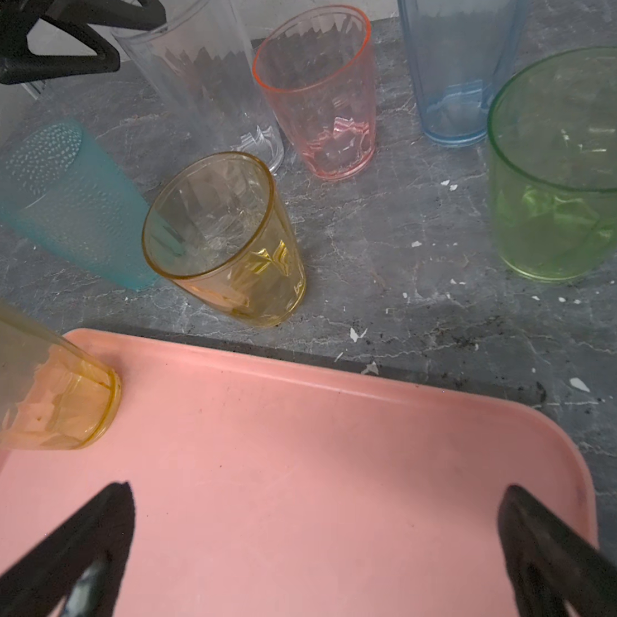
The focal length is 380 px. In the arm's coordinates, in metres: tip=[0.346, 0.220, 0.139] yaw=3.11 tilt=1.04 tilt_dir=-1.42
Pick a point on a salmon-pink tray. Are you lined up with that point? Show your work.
Salmon-pink tray: at (317, 484)
Going straight down, the gripper lands at: (381, 514)
Gap right in the picture ≈ -0.034 m
Gap up in the picture ≈ 0.014 m
Picture right, in the arm's axes = (cos(yaw), sin(yaw)) = (cos(3.11), sin(3.11)) = (-1.000, 0.032)
Picture up, in the arm's axes = (-sin(yaw), cos(yaw)) = (-0.032, -1.000)
Move = gap right × picture right + gap up × picture up = -0.034 × (-1.000, 0.032) + 0.014 × (-0.032, -1.000) = (0.034, -0.015) m
New position = tip + move = (0.346, 0.220) + (0.034, -0.015) = (0.380, 0.205) m
Distance to move = √(0.034² + (-0.015)²) = 0.037 m
Lined up (within 0.02 m)? 0.037 ≥ 0.02, so no
